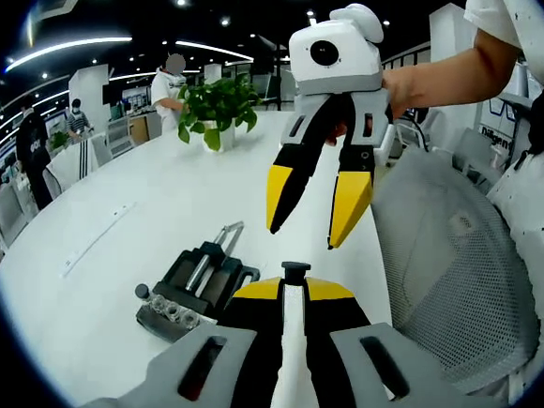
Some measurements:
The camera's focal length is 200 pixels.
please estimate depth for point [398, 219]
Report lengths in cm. I'd estimate 30.1 centimetres.
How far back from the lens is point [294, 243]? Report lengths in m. 0.325 metres, roughly.
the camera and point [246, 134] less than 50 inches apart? yes
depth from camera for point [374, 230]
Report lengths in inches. The depth is 13.2 inches.
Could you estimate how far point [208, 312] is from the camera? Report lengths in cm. Estimated at 18.7 centimetres.
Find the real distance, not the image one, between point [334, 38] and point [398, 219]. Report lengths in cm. Straight line: 30.7 centimetres.
